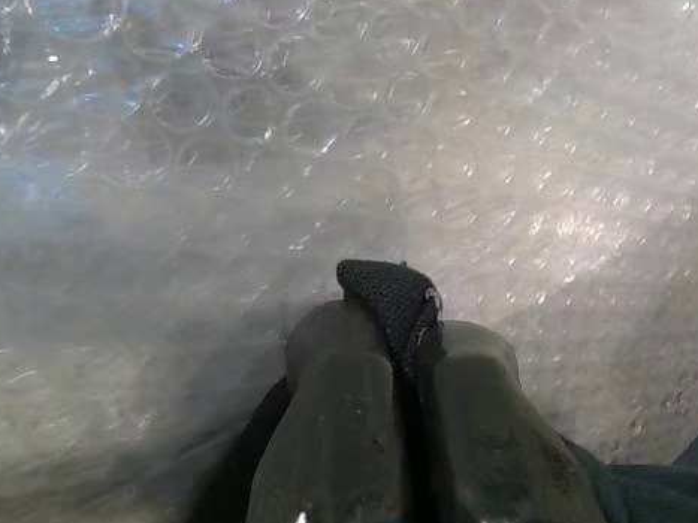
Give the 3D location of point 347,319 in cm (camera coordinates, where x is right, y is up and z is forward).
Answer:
(0.0, -0.8, 9.0)

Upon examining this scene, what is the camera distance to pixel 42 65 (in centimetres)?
7.1

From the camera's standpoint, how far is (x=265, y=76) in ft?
0.277

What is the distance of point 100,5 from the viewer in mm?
72

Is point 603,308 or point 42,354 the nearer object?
point 42,354

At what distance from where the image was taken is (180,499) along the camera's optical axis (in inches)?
4.08

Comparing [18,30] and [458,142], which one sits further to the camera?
[458,142]

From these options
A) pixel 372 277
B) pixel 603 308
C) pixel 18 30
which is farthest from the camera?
pixel 603 308

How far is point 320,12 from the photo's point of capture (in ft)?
0.276

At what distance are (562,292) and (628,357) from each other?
4.8cm

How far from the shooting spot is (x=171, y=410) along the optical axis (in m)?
0.097

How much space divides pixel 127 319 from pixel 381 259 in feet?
0.140

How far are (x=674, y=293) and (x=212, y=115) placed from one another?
141mm

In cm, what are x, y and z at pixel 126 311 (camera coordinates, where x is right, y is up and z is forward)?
(-3.2, -0.7, 8.7)

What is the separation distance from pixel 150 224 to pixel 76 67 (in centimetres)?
2.2

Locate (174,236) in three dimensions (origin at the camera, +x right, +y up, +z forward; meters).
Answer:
(-0.025, 0.004, 0.086)

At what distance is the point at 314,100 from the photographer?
90 mm

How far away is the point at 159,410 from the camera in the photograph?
0.095 m

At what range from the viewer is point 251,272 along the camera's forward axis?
0.311 ft

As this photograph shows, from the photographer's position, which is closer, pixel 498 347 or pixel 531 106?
pixel 498 347

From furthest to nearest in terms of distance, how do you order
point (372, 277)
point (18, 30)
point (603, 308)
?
point (603, 308), point (372, 277), point (18, 30)

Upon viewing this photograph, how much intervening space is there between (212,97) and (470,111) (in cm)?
4.6
